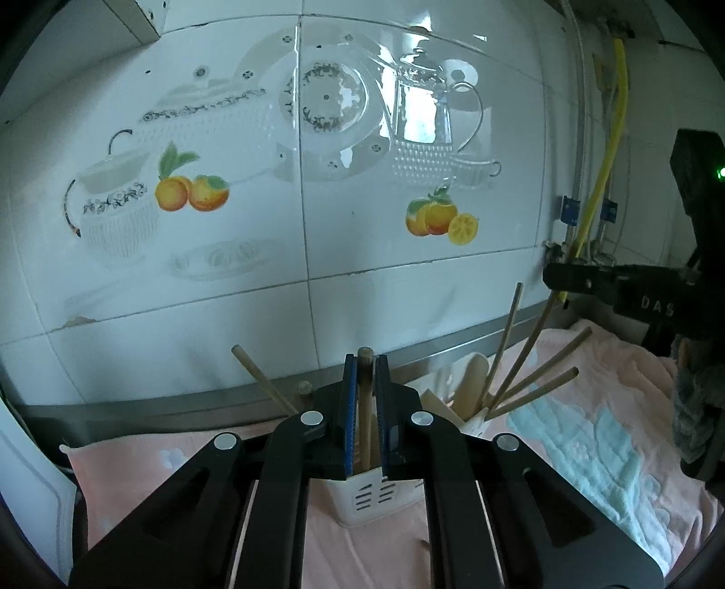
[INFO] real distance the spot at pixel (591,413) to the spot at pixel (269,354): 497 millimeters
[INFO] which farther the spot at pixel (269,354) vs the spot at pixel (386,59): the spot at pixel (269,354)
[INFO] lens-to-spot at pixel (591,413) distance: 317 millimeters
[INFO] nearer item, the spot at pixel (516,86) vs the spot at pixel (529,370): the spot at pixel (516,86)
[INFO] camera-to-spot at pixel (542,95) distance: 256 millimeters
